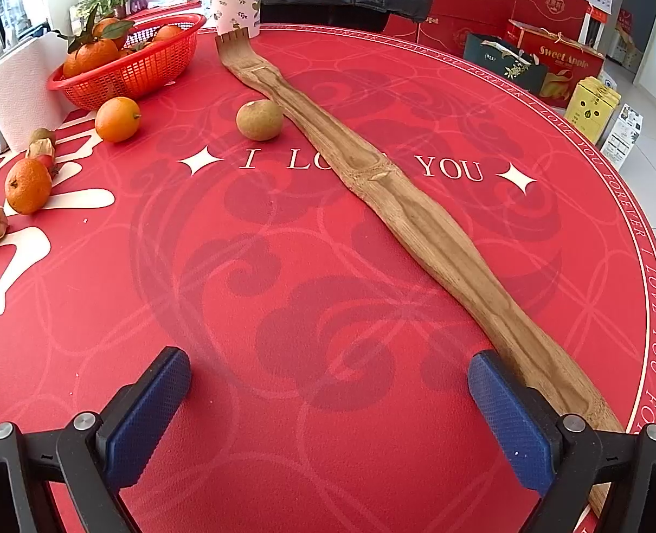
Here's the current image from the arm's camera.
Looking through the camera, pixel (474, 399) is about 0.103 m away.
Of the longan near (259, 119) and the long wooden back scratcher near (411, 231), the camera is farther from the longan.
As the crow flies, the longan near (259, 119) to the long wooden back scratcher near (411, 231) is 0.106 m.
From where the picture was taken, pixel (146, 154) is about 0.189 m away.
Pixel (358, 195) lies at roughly 0.159 m from the camera.
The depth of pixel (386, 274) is 0.137 m.
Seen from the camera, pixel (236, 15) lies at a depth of 0.292 m.
